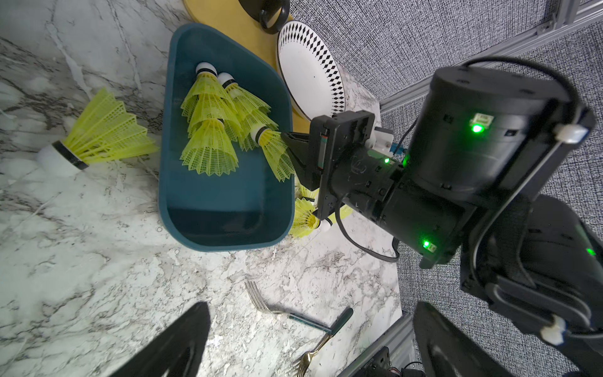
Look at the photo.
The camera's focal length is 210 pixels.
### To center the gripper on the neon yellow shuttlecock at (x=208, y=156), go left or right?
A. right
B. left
B

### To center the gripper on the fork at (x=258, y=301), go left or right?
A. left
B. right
A

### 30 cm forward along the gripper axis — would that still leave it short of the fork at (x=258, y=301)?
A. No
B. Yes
A

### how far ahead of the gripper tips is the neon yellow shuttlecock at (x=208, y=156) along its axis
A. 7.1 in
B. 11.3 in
A

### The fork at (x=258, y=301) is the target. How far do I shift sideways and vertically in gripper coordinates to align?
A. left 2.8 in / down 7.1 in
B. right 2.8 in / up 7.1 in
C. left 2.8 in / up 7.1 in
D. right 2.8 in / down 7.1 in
A

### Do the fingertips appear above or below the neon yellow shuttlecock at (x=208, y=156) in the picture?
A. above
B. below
B

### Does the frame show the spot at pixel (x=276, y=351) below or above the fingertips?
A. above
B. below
B

